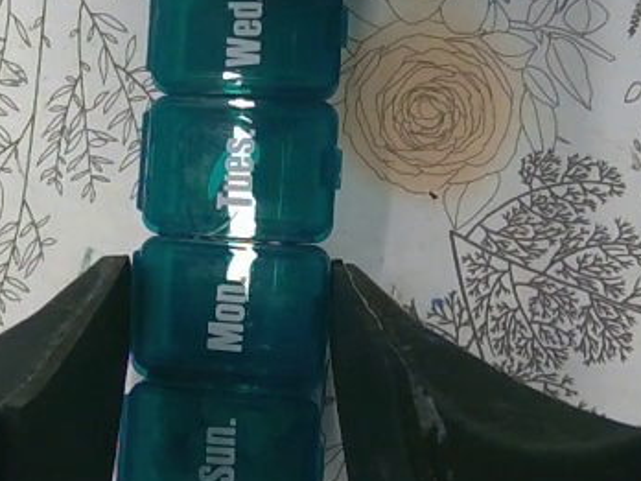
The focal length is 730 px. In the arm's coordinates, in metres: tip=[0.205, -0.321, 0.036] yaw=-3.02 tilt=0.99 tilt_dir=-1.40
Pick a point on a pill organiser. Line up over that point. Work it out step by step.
Pill organiser: pixel (234, 192)
Where the gripper would land: (231, 276)
Error right in the image ≈ 0.001 m
Error up in the image ≈ 0.016 m
Image right, in the arm's axes = (cos(yaw), sin(yaw)) = (cos(-3.02), sin(-3.02)) = (-0.993, -0.121)
Image up, in the arm's axes = (-sin(yaw), cos(yaw)) = (0.121, -0.993)
Move = error right * image right + error up * image up = 0.001 * (-0.993, -0.121) + 0.016 * (0.121, -0.993) = (0.001, -0.016) m
New position = tip + move = (0.205, -0.321) + (0.001, -0.016) = (0.206, -0.337) m
Length of the move = sqrt(0.001^2 + (-0.016)^2) = 0.016 m
Lined up to begin with (within 0.02 m)? 0.016 < 0.02, so yes
